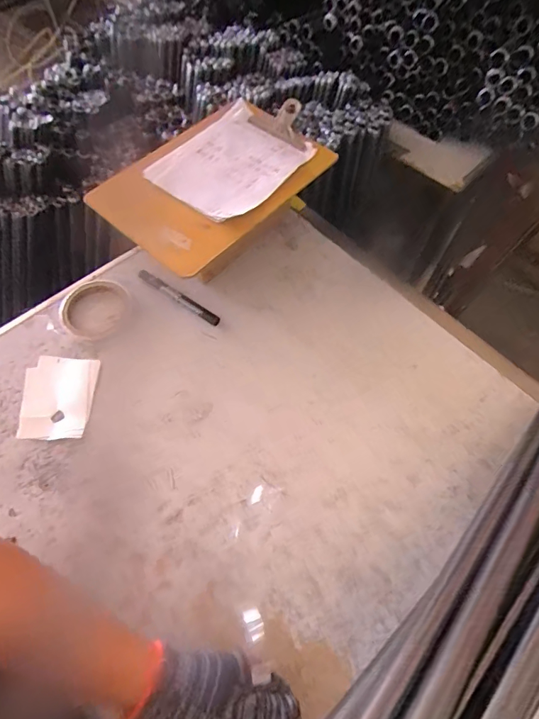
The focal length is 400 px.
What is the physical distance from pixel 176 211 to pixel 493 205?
80.4 centimetres

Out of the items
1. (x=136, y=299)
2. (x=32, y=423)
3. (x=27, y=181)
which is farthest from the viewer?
(x=27, y=181)

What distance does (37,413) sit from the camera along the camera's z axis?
1.583 feet

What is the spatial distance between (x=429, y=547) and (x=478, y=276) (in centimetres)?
82.9

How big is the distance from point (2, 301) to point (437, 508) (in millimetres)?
967

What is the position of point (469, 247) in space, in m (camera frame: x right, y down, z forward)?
(0.501, -0.280, 1.003)

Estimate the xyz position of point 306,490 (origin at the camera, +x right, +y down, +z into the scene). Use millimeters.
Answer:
(43, 151, 461)

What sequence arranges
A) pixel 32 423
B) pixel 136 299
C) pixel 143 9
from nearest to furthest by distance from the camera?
pixel 32 423, pixel 136 299, pixel 143 9

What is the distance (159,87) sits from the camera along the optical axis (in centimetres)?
84.2

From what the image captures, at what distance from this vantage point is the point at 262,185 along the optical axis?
20.18 inches

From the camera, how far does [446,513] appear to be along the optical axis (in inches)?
17.77

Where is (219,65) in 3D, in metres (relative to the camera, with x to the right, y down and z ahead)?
(-0.098, -0.579, 0.788)

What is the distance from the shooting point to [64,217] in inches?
28.87

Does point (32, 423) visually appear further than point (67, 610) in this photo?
Yes

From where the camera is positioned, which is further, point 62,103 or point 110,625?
point 62,103

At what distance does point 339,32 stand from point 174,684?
97.2 centimetres

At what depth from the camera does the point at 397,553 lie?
1.420ft

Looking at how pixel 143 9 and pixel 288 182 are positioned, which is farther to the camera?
pixel 143 9

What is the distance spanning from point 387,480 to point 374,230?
558 mm

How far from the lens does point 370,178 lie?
75.5cm

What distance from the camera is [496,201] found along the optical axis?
0.937 m

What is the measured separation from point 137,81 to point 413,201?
64.7cm

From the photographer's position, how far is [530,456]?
0.405 metres
